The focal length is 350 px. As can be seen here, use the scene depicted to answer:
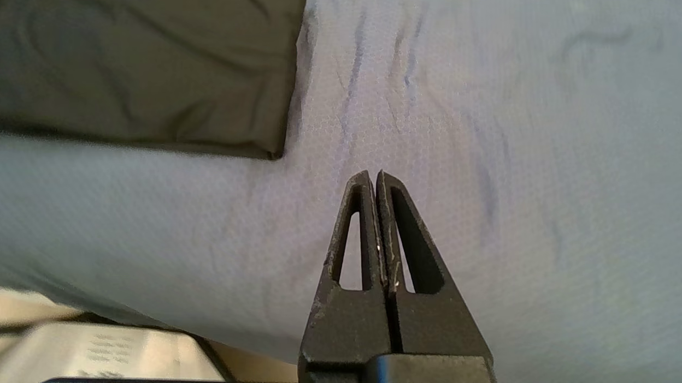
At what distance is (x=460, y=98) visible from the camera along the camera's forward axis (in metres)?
0.35

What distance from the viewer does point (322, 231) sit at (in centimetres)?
29.4

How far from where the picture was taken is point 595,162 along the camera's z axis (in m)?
0.33

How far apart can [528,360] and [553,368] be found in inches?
0.89

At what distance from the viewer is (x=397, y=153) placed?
32.1cm

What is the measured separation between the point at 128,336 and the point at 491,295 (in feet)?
1.84

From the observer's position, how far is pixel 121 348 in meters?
0.55

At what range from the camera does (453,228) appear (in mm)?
291

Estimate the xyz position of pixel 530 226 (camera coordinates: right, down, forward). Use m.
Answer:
(0.161, 0.030, 0.298)

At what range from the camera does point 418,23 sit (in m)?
0.40

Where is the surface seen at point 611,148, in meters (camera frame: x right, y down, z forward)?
(0.257, -0.041, 0.333)

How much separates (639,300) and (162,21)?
0.51 meters

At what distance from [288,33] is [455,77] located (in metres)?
0.18

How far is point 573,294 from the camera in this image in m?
0.29

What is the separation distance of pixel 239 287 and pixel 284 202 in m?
0.09

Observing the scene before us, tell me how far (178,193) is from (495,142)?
289 millimetres

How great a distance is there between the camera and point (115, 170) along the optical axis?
0.31 metres

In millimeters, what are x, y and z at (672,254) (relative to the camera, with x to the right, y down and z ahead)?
(283, 54, 299)
